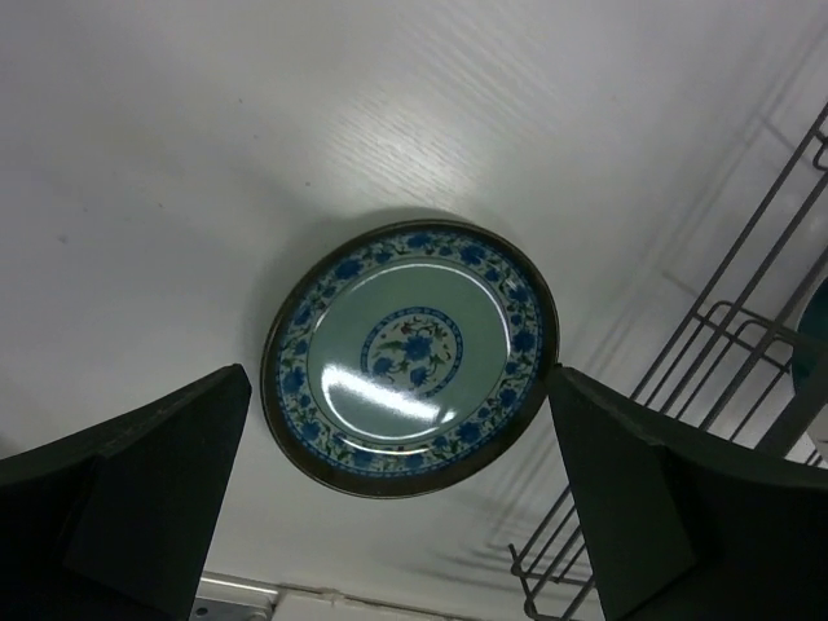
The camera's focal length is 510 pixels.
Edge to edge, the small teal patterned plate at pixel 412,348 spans 0.148 metres.
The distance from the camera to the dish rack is 0.307 metres.
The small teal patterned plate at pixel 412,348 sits 0.254 metres from the camera.
